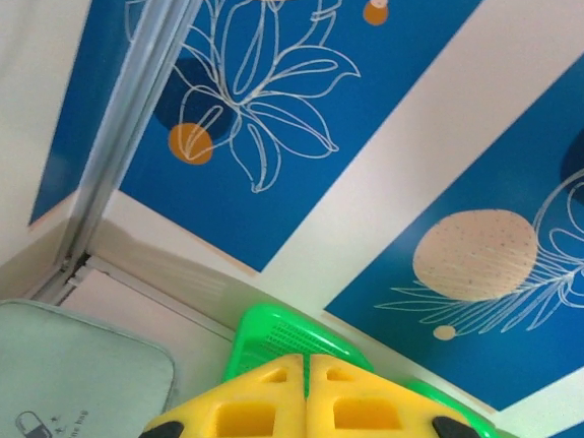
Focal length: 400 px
what is distance of point (272, 125) to the camera
Report lengths in centimetres. Answer in a sentence. Point (272, 125) sits about 51.3 cm away.
Depth comparison between point (570, 96) and point (149, 267): which is farther? Answer in a sentence. It would be point (149, 267).
Which of the two, point (411, 109) or point (144, 194), is further from the camera? Answer in a sentence. It would be point (144, 194).
Work out how far point (503, 398) is from point (272, 125). Report lengths in centimetres. Tell me briefly. About 65.1 cm.
Do you think point (403, 396) or point (503, 398) is closer to the camera? Tell me briefly. Point (403, 396), by the look of it.
